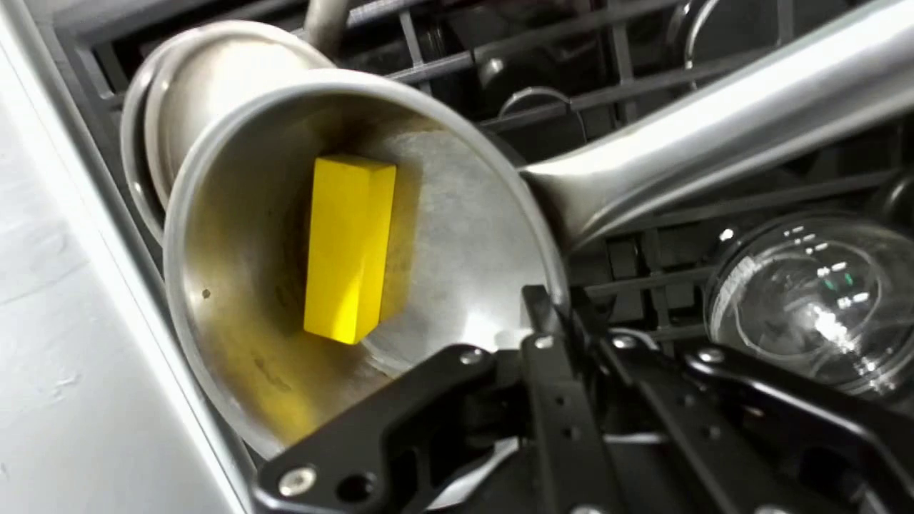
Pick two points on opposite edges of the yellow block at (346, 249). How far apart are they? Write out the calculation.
True span ≈ 8.2 cm
Endpoints: (338, 341), (356, 158)
Span in the image = √((356 − 338)² + (341 − 158)²) = 184 px
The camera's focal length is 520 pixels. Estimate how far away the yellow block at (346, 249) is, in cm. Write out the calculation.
Depth = focal length × true span / span in the image = 520 × 8.2 / 184 = 23.2 cm
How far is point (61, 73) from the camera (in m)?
0.524
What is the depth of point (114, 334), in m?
0.556
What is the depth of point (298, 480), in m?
0.085
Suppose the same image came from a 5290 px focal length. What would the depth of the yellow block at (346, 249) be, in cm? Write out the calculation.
Depth = focal length × true span / span in the image = 5290 × 8.2 / 184 = 235.7 cm
